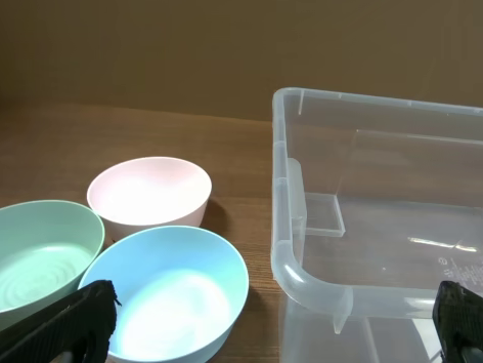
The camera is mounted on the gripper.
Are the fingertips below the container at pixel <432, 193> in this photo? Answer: Yes.
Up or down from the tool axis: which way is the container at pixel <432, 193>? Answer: Down.
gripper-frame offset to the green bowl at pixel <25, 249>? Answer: Left by 22.8 cm; down by 11.6 cm; forward by 16.8 cm.
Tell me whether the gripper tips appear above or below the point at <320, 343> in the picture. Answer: Above.
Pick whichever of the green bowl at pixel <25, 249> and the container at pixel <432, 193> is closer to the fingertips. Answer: The green bowl.
